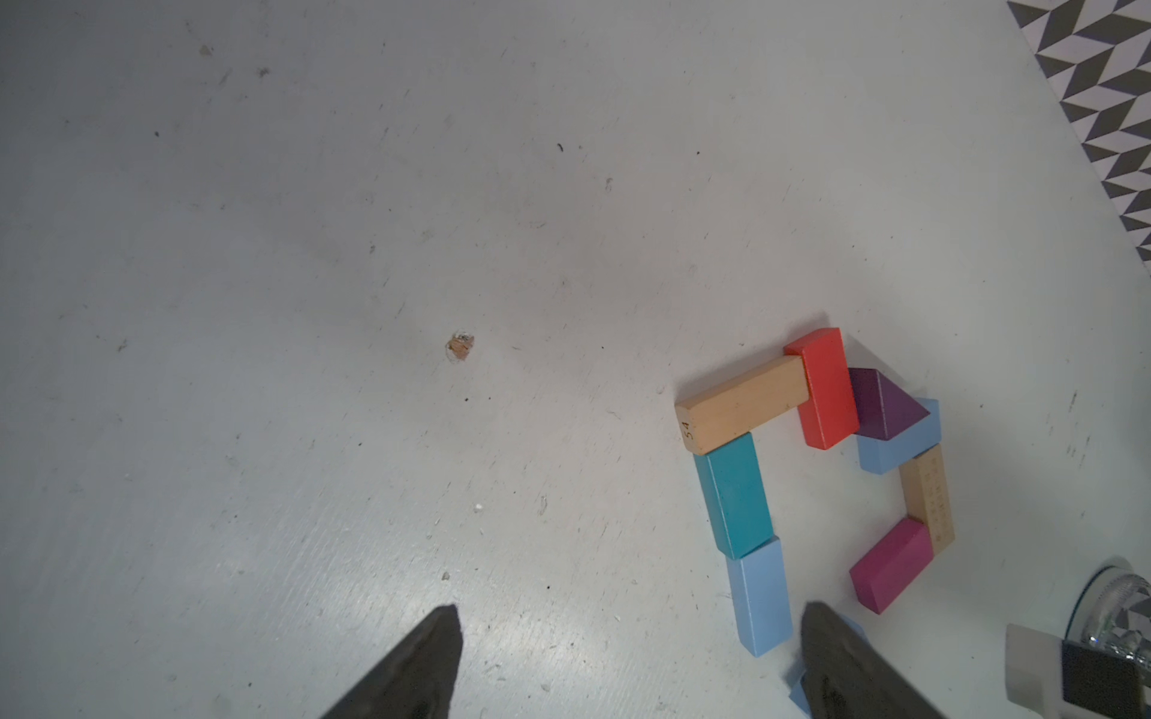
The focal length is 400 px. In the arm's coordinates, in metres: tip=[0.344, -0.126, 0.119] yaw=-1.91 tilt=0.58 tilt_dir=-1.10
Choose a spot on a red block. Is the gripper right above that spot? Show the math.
Red block: at (829, 417)
Where the gripper would land: (513, 481)
Gap right in the picture ~ 0.181 m
Gap up in the picture ~ 0.018 m
Picture right, in the arm's axes = (cos(yaw), sin(yaw)) = (cos(-1.91), sin(-1.91)) = (-0.333, -0.943)
Picture up, in the arm's axes = (-sin(yaw), cos(yaw)) = (0.943, -0.333)
Move = gap right * picture right + gap up * picture up = 0.181 * (-0.333, -0.943) + 0.018 * (0.943, -0.333) = (-0.043, -0.177) m
New position = tip + move = (0.344, -0.126) + (-0.043, -0.177) = (0.301, -0.303) m
Length of the move = sqrt((-0.043)**2 + (-0.177)**2) = 0.182 m
Lined up (within 0.02 m)? 0.182 >= 0.02, so no
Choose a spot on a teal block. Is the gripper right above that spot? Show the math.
Teal block: at (729, 465)
Where the gripper would land: (513, 481)
Gap right in the picture ~ 0.111 m
Gap up in the picture ~ -0.001 m
Picture right, in the arm's axes = (cos(yaw), sin(yaw)) = (cos(-1.91), sin(-1.91)) = (-0.333, -0.943)
Picture up, in the arm's axes = (-sin(yaw), cos(yaw)) = (0.943, -0.333)
Move = gap right * picture right + gap up * picture up = 0.111 * (-0.333, -0.943) + (-0.001) * (0.943, -0.333) = (-0.038, -0.104) m
New position = tip + move = (0.344, -0.126) + (-0.038, -0.104) = (0.306, -0.230) m
Length of the move = sqrt((-0.038)**2 + (-0.104)**2) = 0.111 m
Lined up (within 0.02 m)? 0.111 >= 0.02, so no
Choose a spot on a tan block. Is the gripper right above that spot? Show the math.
Tan block: at (753, 398)
Where the gripper would land: (513, 481)
Gap right in the picture ~ 0.126 m
Gap up in the picture ~ 0.032 m
Picture right, in the arm's axes = (cos(yaw), sin(yaw)) = (cos(-1.91), sin(-1.91)) = (-0.333, -0.943)
Picture up, in the arm's axes = (-sin(yaw), cos(yaw)) = (0.943, -0.333)
Move = gap right * picture right + gap up * picture up = 0.126 * (-0.333, -0.943) + 0.032 * (0.943, -0.333) = (-0.012, -0.129) m
New position = tip + move = (0.344, -0.126) + (-0.012, -0.129) = (0.332, -0.255) m
Length of the move = sqrt((-0.012)**2 + (-0.129)**2) = 0.130 m
Lined up (within 0.02 m)? 0.130 >= 0.02, so no
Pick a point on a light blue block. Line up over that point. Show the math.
Light blue block: at (881, 455)
Where the gripper would land: (513, 481)
Gap right in the picture ~ 0.232 m
Gap up in the picture ~ -0.008 m (measured in the arm's xy plane; from this camera angle, the point appears above the landing spot)
Picture right, in the arm's axes = (cos(yaw), sin(yaw)) = (cos(-1.91), sin(-1.91)) = (-0.333, -0.943)
Picture up, in the arm's axes = (-sin(yaw), cos(yaw)) = (0.943, -0.333)
Move = gap right * picture right + gap up * picture up = 0.232 * (-0.333, -0.943) + (-0.008) * (0.943, -0.333) = (-0.085, -0.216) m
New position = tip + move = (0.344, -0.126) + (-0.085, -0.216) = (0.259, -0.342) m
Length of the move = sqrt((-0.085)**2 + (-0.216)**2) = 0.232 m
Lined up before moving (within 0.02 m)? 0.232 >= 0.02, so no
